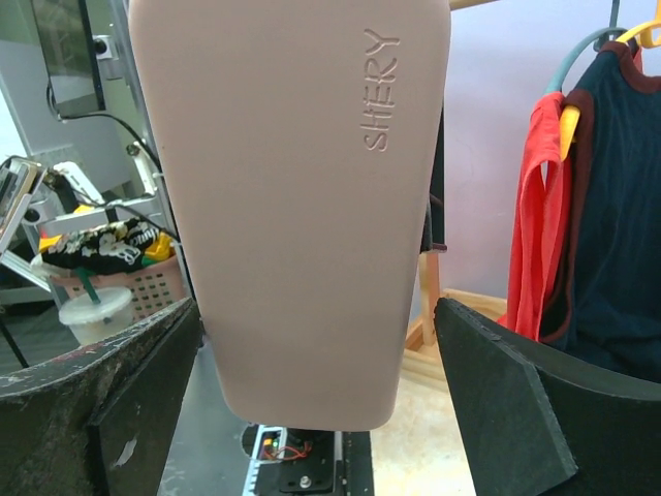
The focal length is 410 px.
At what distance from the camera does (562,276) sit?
1.459ft

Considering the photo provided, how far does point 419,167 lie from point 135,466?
10.1 centimetres

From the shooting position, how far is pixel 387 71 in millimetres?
88

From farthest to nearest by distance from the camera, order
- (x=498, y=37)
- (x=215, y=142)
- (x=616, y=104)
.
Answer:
(x=498, y=37) → (x=616, y=104) → (x=215, y=142)

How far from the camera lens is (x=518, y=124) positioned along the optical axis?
2.331 feet

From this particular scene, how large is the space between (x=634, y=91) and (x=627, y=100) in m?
0.013

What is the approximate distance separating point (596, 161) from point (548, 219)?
0.241ft

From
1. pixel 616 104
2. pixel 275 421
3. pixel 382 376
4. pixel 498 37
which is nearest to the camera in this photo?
pixel 382 376

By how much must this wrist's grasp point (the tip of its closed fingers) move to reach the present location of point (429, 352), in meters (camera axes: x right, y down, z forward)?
(0.182, 0.163, 0.579)

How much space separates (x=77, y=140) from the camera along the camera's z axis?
3177 mm

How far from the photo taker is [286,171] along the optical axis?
0.336 ft

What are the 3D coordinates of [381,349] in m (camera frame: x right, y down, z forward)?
(0.017, 0.033, 0.137)

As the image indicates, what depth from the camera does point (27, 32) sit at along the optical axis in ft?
9.687

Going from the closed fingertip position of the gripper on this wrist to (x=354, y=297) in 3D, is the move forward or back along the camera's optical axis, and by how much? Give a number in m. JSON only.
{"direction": "back", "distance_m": 0.025}

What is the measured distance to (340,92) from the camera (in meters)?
0.091

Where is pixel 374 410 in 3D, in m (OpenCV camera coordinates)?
(0.017, 0.061, 0.155)

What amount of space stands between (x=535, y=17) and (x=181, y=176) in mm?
735

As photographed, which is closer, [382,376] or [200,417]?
[382,376]

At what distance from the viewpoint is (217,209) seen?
4.34 inches

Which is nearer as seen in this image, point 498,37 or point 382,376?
point 382,376

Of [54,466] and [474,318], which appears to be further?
[474,318]

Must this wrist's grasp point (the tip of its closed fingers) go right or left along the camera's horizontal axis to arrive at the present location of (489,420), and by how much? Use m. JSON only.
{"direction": "right", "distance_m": 0.045}

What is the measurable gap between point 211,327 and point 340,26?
10.0 cm

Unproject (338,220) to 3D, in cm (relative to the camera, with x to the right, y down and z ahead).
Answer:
(0.2, -0.8, 11.0)

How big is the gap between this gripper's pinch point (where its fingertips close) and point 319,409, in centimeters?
4.3

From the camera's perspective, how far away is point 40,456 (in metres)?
0.064

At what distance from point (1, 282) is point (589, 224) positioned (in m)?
3.895
